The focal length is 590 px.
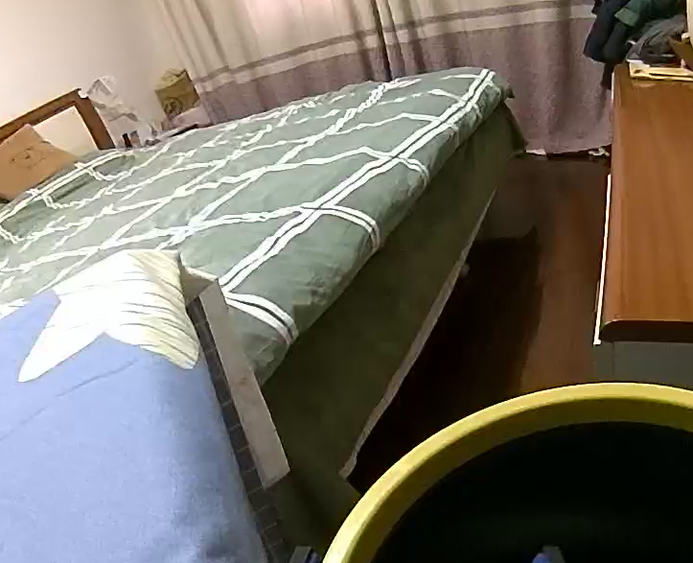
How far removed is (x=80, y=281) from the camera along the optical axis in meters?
0.436

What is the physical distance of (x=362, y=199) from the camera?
3.518 ft

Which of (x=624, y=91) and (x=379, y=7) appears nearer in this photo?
(x=624, y=91)

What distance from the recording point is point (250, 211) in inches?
45.86

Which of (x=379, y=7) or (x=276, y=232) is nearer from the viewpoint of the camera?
(x=276, y=232)

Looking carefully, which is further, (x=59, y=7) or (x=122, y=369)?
(x=59, y=7)

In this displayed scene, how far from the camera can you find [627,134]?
1.055 metres

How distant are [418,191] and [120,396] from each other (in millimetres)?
979

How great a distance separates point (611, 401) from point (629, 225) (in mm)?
517

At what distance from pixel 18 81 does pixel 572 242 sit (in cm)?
278.2

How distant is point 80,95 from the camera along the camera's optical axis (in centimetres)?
296.8

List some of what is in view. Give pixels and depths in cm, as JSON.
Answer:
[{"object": "yellow-rimmed bin", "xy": [623, 407], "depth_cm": 25.9}]

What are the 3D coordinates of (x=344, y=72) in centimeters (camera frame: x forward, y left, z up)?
(305.7, 3.6, 113.9)

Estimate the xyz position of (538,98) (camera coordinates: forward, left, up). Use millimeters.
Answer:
(2664, -882, 923)

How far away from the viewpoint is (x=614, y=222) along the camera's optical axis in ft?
2.374

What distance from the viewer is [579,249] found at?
80.20 inches

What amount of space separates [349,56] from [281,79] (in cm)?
42.8

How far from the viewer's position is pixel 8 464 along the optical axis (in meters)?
0.279
